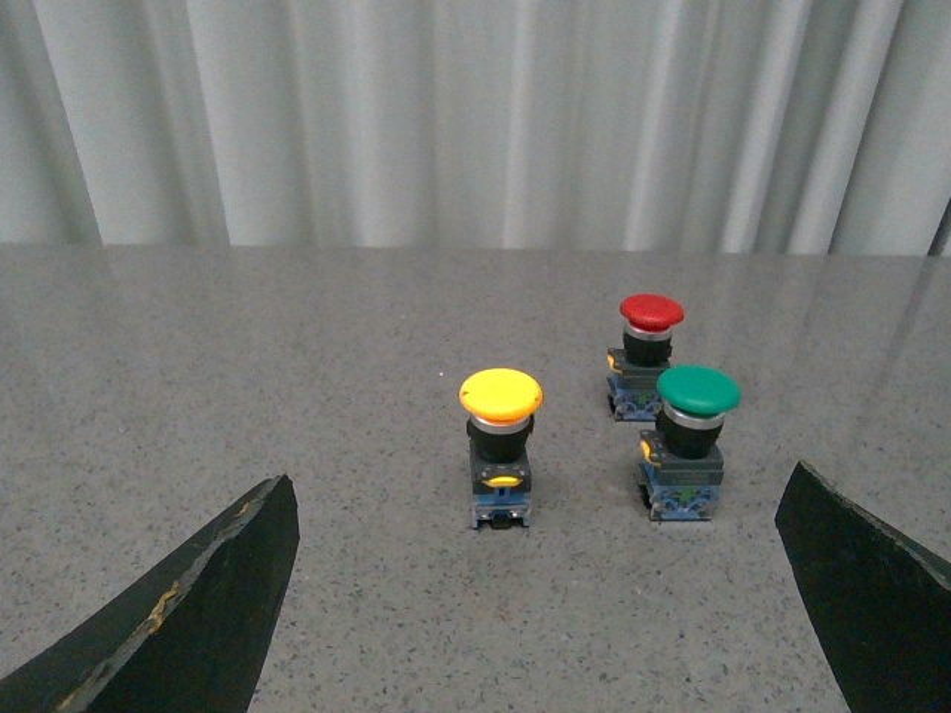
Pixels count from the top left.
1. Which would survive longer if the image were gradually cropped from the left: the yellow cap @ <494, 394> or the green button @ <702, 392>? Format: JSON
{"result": "the green button"}
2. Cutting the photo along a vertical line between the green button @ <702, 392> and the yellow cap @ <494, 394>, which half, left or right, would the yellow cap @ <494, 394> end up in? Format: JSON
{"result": "left"}
